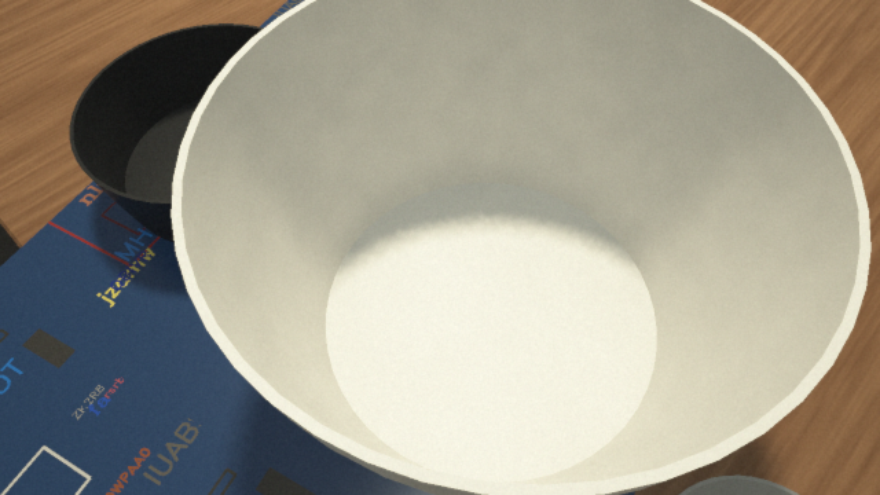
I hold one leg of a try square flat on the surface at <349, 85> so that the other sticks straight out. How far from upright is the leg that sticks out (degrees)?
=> 79
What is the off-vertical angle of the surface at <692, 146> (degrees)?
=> 12
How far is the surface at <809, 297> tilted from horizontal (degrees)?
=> 81
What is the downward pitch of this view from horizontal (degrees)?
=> 57
